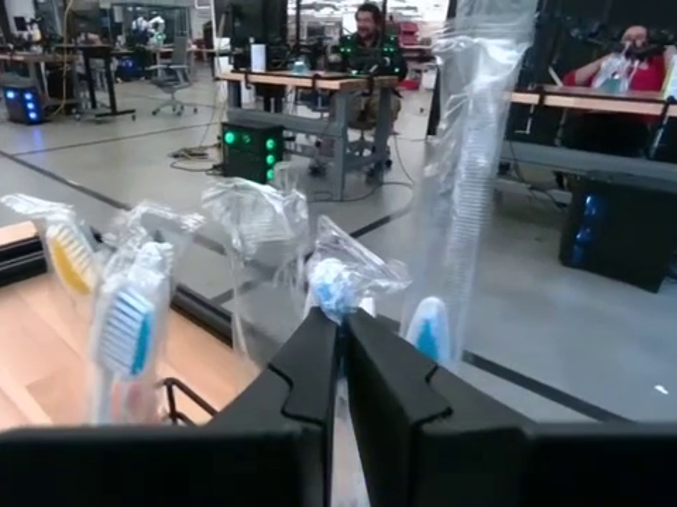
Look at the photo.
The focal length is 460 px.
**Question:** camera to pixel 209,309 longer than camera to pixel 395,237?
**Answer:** Nope.

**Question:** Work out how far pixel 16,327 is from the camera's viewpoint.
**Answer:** ~0.4 m.

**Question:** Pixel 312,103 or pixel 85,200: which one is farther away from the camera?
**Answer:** Pixel 312,103.

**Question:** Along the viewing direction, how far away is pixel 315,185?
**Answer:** ~3.6 m.

